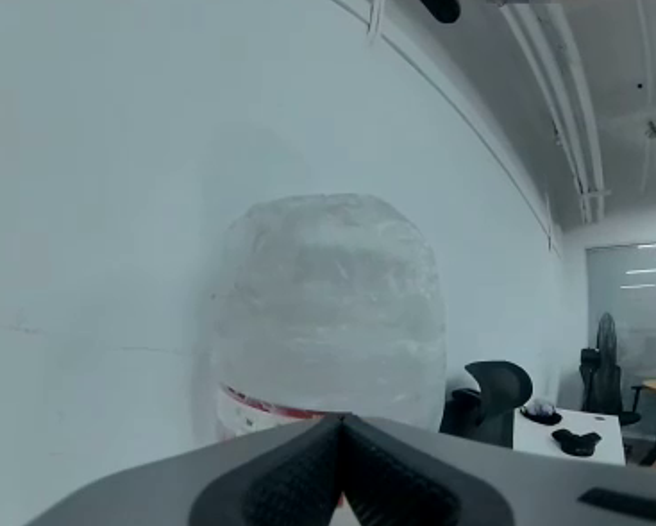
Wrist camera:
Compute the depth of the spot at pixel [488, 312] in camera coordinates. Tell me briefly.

Maybe 97.4cm.

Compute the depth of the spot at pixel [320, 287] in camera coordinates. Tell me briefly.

Maybe 20.2cm.

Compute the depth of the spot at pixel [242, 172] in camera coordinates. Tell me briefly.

Maybe 41.7cm.

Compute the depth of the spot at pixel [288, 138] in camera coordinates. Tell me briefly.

Maybe 47.9cm.

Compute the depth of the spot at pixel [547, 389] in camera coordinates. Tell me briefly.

Maybe 190.1cm.

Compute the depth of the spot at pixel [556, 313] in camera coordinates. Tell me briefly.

Maybe 218.3cm.

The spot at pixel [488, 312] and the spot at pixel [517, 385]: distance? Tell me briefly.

Estimated: 34.2cm.

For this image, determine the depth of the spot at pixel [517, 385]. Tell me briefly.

Approximately 69.4cm.

